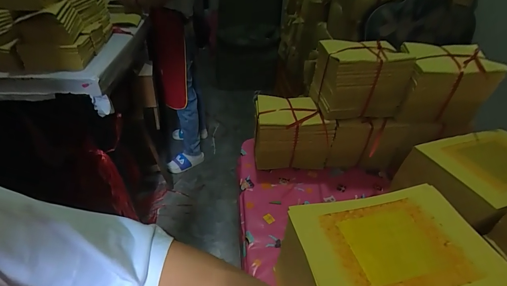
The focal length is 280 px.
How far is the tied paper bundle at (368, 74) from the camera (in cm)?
61.3
